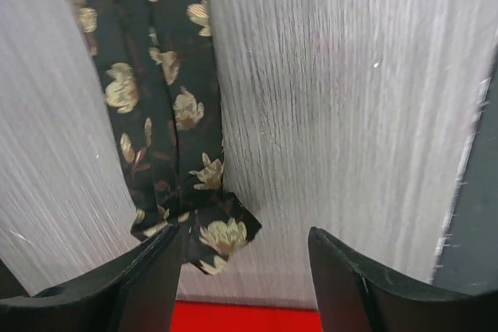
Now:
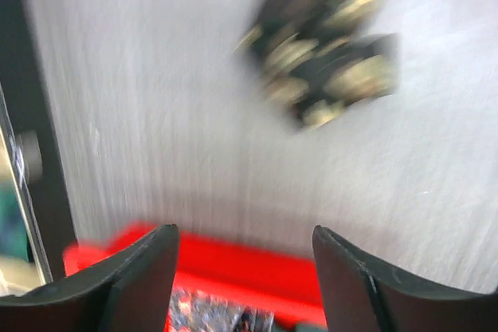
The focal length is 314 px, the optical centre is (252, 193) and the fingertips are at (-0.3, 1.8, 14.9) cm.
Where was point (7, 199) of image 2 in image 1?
out of view
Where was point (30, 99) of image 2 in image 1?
out of view
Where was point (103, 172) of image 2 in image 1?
[37, 257]
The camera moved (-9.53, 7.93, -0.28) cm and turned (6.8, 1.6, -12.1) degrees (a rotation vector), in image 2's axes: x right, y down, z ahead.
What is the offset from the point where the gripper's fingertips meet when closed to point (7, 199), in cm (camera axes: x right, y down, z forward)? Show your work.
Same point in image 1: out of view, so can't triangulate
Estimated depth ≈ 28.7 cm
Right of the camera ≈ -22.7 cm
Down from the camera ≈ 0.6 cm
From the fingertips = (right, down, depth) - fingertips = (-22.7, 0.6, 28.7) - (-0.3, 1.8, 14.9) = (-22.4, -1.2, 13.8) cm
Between the fingers? no
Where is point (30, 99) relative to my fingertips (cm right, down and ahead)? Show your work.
Same point in image 1: out of view, so can't triangulate
Estimated depth ≈ 27.0 cm
Right of the camera ≈ -19.4 cm
Down from the camera ≈ -8.2 cm
From the fingertips = (right, down, depth) - fingertips = (-19.4, -8.2, 27.0) - (-0.3, 1.8, 14.9) = (-19.1, -10.0, 12.1) cm
Between the fingers? no
